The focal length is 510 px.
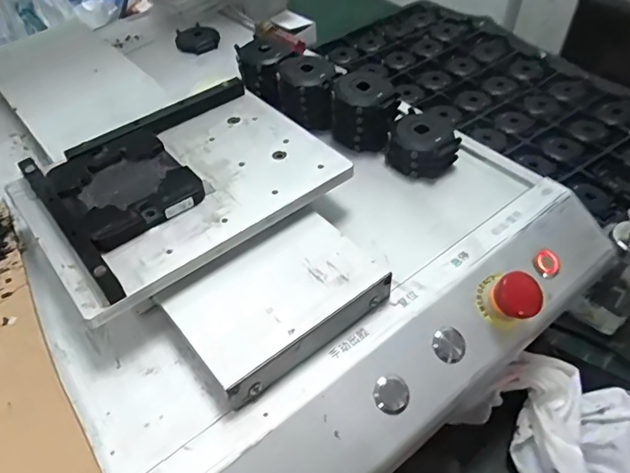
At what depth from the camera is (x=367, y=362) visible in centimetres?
29.9

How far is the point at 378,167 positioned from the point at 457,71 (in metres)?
0.425

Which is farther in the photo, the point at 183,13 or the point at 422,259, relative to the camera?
the point at 183,13

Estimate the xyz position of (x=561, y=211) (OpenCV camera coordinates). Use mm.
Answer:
(176, -18, 373)

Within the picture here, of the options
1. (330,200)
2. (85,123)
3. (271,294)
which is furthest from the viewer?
(85,123)

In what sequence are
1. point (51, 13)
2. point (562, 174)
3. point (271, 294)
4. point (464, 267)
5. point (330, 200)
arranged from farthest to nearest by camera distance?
1. point (51, 13)
2. point (562, 174)
3. point (330, 200)
4. point (464, 267)
5. point (271, 294)

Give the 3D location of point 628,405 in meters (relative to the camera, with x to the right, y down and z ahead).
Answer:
(0.245, 0.132, 0.410)

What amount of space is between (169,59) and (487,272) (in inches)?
16.44

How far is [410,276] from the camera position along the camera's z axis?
1.105ft

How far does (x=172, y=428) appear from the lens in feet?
0.895

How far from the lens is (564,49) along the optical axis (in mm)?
1486

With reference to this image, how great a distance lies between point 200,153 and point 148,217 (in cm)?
7.5

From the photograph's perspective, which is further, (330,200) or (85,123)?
(85,123)

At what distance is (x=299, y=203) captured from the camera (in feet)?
1.105

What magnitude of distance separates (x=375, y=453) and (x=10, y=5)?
854mm

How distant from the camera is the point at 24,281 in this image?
0.337m

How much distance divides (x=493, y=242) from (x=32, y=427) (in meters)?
0.305

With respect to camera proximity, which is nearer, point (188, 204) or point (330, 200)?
point (188, 204)

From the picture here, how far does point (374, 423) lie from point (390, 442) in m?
0.013

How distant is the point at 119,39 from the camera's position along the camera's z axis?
58.7 cm

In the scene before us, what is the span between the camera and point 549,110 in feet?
2.256

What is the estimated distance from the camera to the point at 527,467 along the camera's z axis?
0.385 metres

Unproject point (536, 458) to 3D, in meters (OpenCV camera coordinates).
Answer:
(0.166, 0.166, 0.389)
